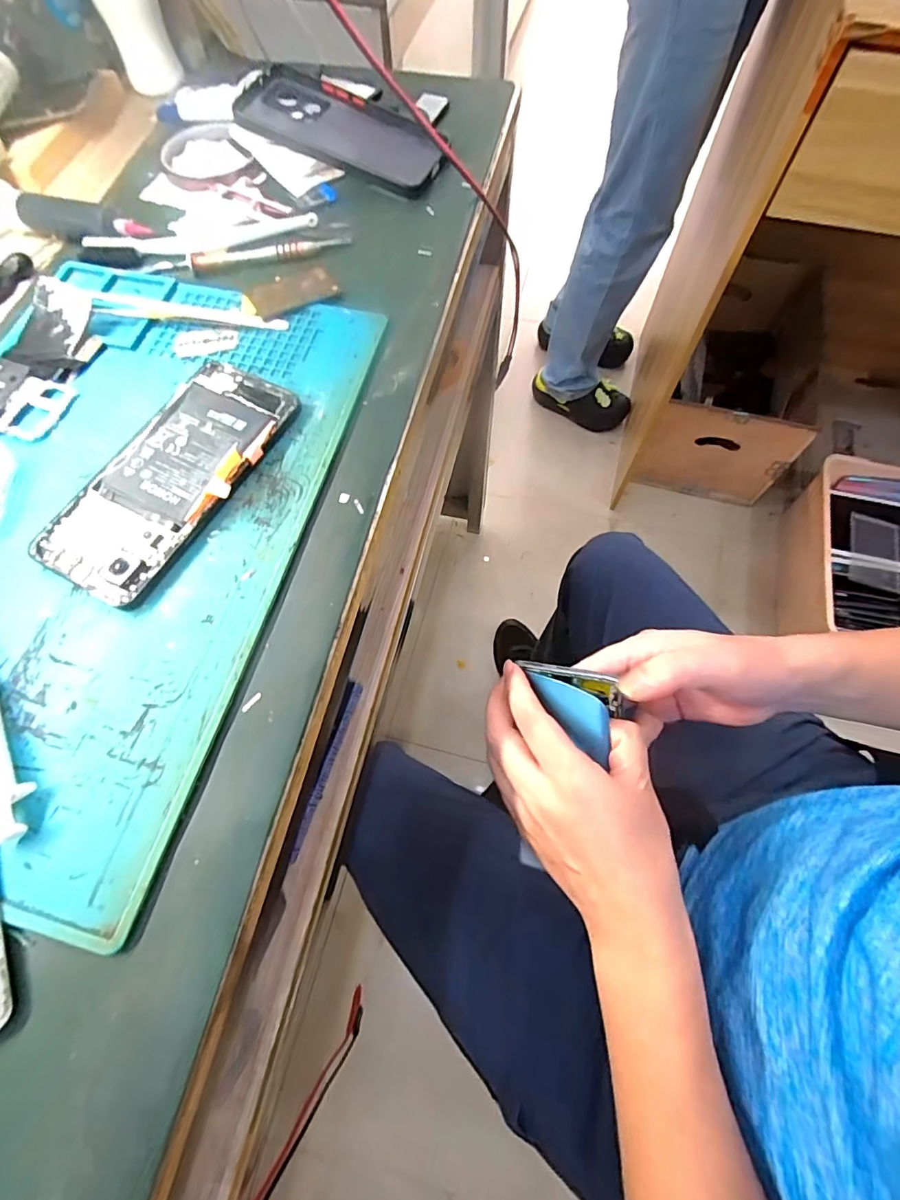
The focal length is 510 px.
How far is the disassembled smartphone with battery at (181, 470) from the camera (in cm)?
29.2
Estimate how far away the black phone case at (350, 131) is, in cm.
41.9
